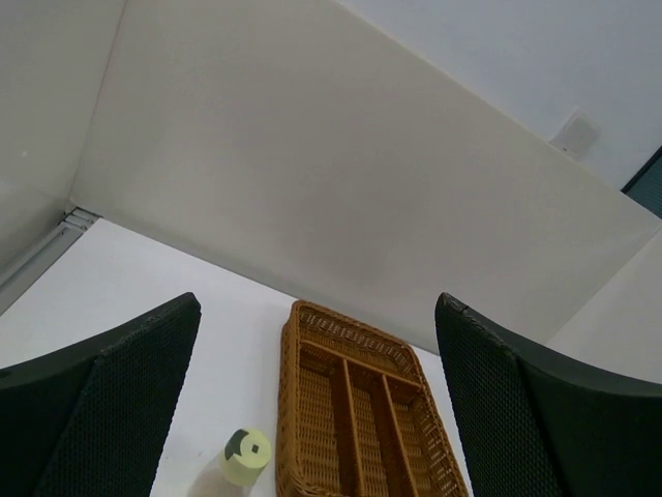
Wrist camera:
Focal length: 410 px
Operator: Which is more close to camera, point x=578, y=86 or point x=611, y=303?
Robot: point x=578, y=86
Operator: Which is more close to camera, point x=391, y=422 or point x=542, y=154?
Robot: point x=391, y=422
Operator: In this photo, does point x=300, y=84 lie less than 60 cm from the point the shot was taken from? Return a boolean.
Robot: False
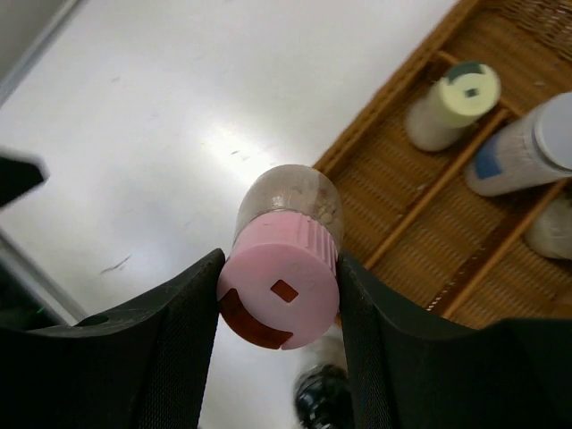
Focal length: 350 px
Operator: In this photo, does point x=21, y=322 lie less than 20 cm from the point the shot was taken from? Return a boolean.
Robot: False
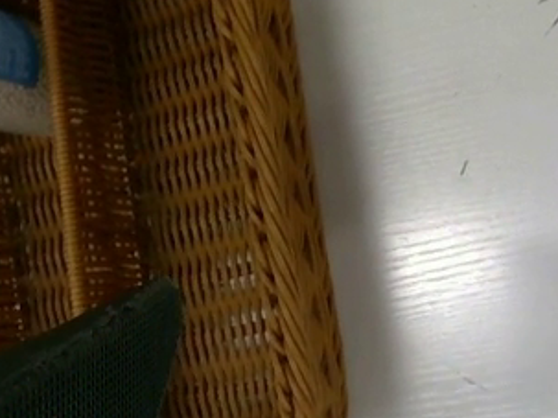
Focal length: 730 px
Operator: In this photo, does point x=201, y=183 lie less than 20 cm from the point the shot was taken from? Return a boolean.
Robot: False
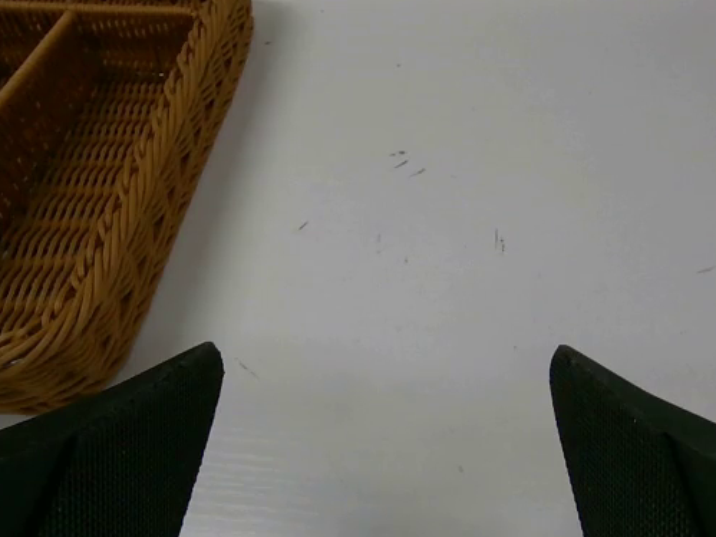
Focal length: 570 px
Operator: In this photo, does point x=446, y=316 lie less than 20 cm from the point the shot was taken from? Return a boolean.
Robot: False
